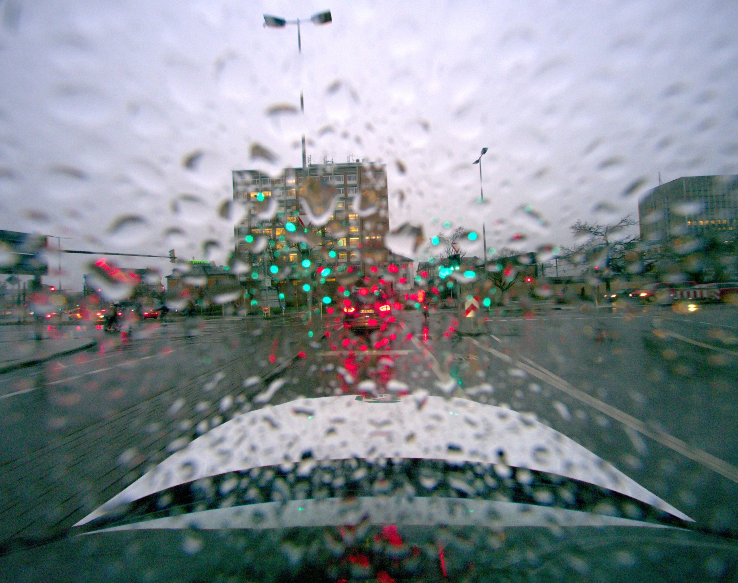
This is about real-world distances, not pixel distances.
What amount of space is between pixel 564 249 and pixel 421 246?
4192cm

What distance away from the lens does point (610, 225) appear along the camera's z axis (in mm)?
43987

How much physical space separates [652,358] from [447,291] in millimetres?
5724

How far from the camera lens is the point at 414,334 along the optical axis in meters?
10.4

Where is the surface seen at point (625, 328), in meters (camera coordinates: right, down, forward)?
(8.88, 1.36, 9.76)

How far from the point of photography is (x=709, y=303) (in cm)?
1958

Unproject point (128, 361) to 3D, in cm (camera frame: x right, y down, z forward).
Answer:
(-658, 190, 740)

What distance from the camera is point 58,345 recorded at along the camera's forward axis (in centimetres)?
1216

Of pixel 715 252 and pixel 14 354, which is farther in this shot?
pixel 715 252

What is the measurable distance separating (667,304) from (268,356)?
2631 cm

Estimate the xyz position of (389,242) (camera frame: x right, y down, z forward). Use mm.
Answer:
(4115, -13038, 76444)

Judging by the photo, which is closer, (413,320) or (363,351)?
(363,351)

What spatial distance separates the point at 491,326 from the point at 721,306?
73.0 ft

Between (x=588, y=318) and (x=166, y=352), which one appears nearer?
(x=166, y=352)

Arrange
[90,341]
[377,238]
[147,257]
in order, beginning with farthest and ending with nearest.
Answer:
1. [377,238]
2. [147,257]
3. [90,341]

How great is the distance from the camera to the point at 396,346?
959 cm

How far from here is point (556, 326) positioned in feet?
35.9

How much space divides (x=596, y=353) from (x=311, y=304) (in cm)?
5014

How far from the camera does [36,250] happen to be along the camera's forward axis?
15.8 meters

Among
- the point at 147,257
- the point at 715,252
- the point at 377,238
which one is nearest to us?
the point at 147,257

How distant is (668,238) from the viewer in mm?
20331

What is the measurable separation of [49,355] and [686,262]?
82.5 metres

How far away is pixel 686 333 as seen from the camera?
8561 millimetres
